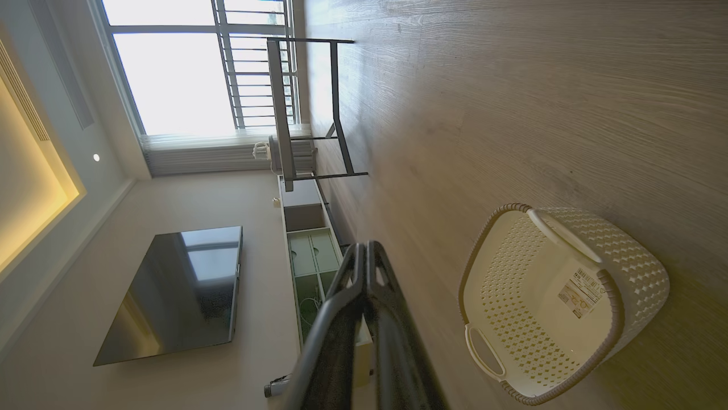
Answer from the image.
Input: Estimate depth: the surface at (538, 279). Reply in plain English.
Output: Roughly 54.4 cm.
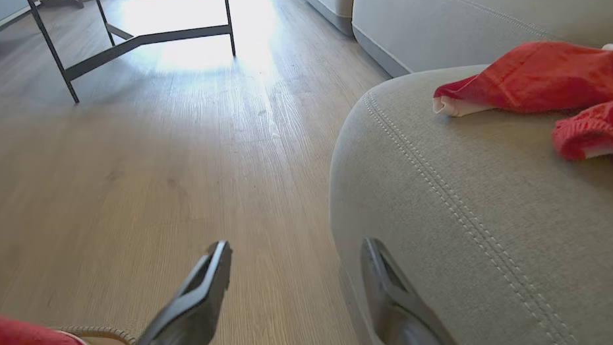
Input: Estimate depth: the surface at (509, 132). Reply in plain English.
Output: Roughly 27.4 cm.
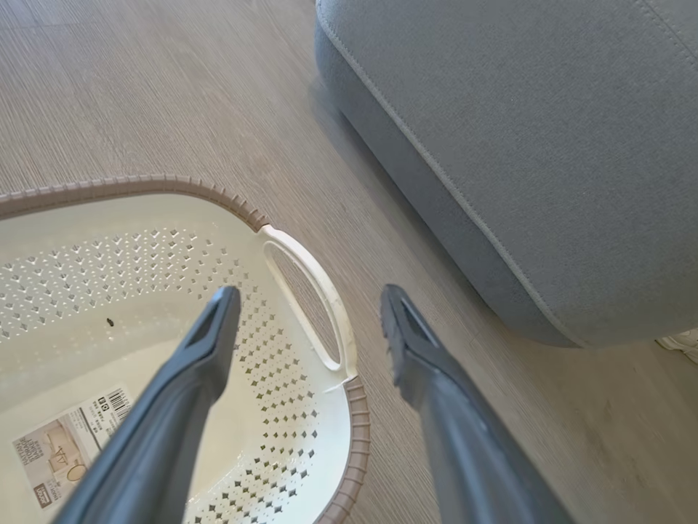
Input: Estimate depth: the surface at (280, 28). Reply in plain English.
Output: Roughly 58.7 cm.
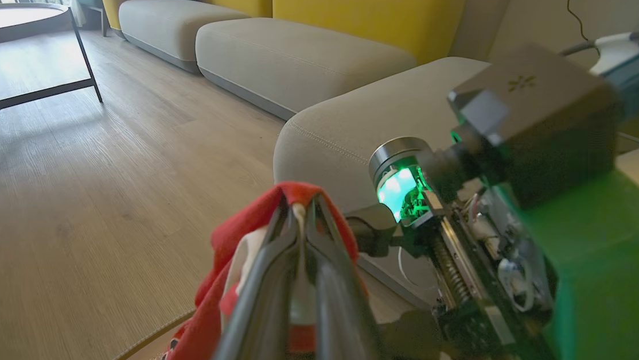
Input: Estimate depth: the surface at (268, 110). Reply in plain English.
Output: Roughly 137.1 cm.
